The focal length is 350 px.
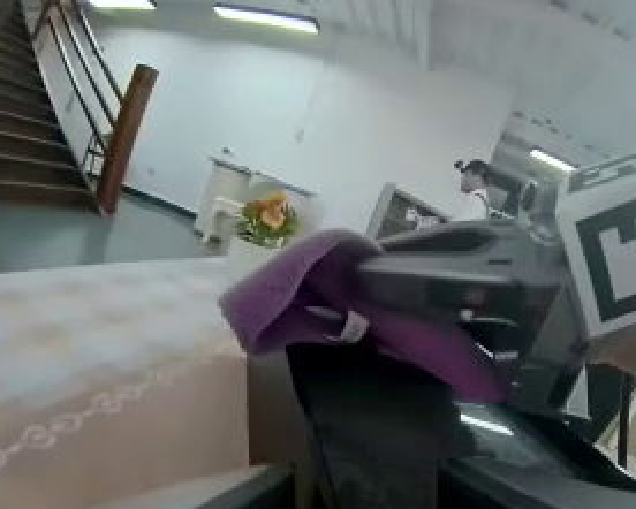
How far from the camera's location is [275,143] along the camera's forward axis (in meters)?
3.75

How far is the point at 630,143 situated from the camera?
9.196 feet

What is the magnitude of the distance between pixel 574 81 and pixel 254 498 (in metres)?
3.71

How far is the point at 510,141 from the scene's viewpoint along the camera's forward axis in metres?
3.69

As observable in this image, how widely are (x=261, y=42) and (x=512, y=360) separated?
14.547 feet

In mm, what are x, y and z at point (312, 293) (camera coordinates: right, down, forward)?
(-4, 26, 231)

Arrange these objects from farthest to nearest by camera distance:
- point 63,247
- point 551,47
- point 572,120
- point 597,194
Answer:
point 572,120 → point 551,47 → point 63,247 → point 597,194

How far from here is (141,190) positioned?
4.21 meters

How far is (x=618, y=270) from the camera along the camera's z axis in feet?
0.38

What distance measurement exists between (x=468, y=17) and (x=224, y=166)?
8.289ft

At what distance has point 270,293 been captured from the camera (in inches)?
8.46

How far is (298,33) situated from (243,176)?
1.78 m

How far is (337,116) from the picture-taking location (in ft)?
11.71

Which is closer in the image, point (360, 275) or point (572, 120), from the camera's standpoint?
point (360, 275)

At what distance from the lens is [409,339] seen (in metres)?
0.21

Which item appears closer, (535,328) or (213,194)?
(535,328)

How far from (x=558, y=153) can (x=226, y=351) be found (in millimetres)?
4524

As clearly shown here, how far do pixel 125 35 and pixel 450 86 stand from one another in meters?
4.28

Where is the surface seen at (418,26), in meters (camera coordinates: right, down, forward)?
(0.775, -1.926, 2.593)

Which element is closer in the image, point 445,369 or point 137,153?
point 445,369

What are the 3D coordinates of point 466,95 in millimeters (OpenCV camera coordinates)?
(1463, -1660, 3227)

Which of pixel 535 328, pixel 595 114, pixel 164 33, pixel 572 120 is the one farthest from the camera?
pixel 164 33

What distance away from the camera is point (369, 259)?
0.703ft
